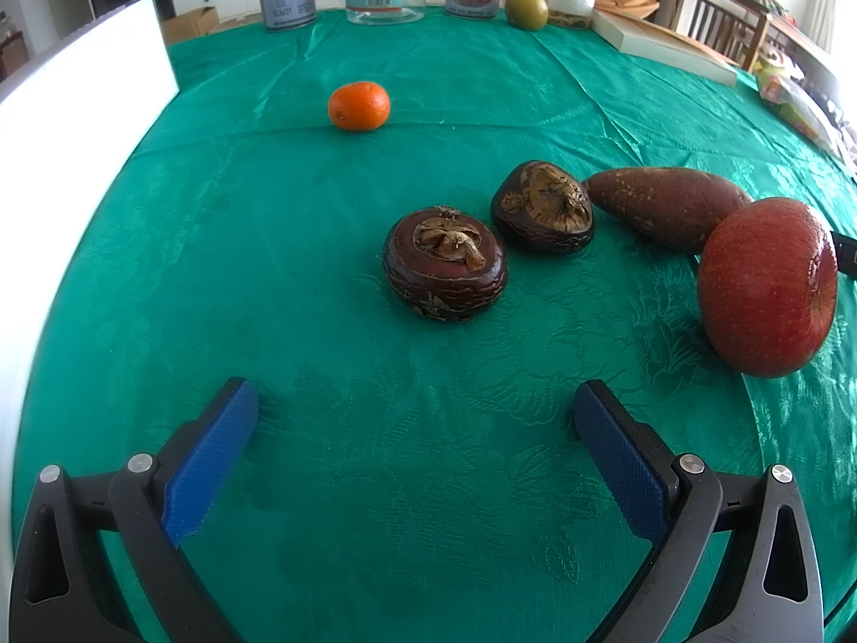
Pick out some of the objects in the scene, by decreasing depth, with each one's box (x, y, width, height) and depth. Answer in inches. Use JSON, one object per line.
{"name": "white box", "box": [591, 10, 147, 77], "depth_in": 12.2}
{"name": "brown water chestnut", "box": [491, 160, 103, 94], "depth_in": 5.2}
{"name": "brown sweet potato", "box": [585, 167, 167, 87], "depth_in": 5.1}
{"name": "brown water chestnut", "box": [383, 206, 125, 115], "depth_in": 4.7}

